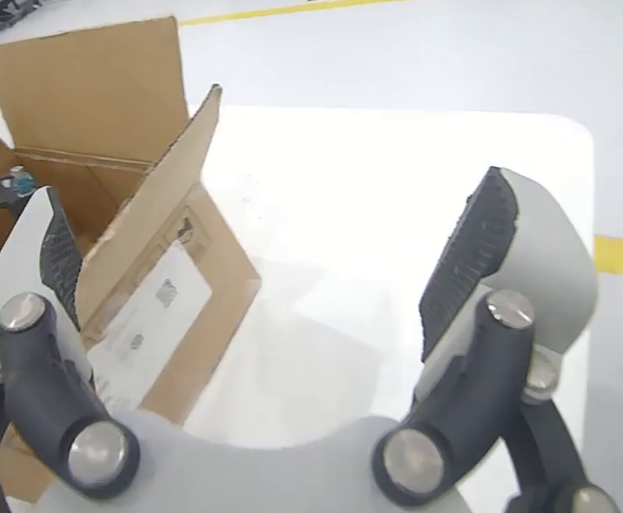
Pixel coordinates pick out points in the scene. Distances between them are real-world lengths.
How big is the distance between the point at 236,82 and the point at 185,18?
123.6 cm

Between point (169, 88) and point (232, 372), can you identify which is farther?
point (232, 372)

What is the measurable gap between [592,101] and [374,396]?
1.405m

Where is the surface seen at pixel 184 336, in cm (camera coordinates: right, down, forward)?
(-11.1, 7.0, 36.7)

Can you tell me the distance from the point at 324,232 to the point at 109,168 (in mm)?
250

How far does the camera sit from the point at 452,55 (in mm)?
1643

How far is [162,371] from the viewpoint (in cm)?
35.3

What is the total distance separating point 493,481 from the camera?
315 mm

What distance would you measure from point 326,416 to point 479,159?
32.2 centimetres

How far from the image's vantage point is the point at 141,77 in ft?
1.129

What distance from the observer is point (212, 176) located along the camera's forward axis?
22.91 inches

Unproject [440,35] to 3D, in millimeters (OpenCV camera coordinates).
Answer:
(575, -966, 1742)

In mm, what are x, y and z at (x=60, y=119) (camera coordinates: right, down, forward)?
(-284, -149, 421)

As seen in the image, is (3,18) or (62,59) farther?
(3,18)

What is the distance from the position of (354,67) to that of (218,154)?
1379 millimetres

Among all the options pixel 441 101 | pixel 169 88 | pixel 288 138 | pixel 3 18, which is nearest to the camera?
pixel 169 88

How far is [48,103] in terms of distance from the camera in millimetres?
415

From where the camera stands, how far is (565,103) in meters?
1.336

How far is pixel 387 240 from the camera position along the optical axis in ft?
1.487

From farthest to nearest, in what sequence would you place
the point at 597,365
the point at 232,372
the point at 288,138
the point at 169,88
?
the point at 597,365 → the point at 288,138 → the point at 232,372 → the point at 169,88

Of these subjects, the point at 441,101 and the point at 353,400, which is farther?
the point at 441,101

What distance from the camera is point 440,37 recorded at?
68.31 inches

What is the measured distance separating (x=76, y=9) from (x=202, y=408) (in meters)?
4.820
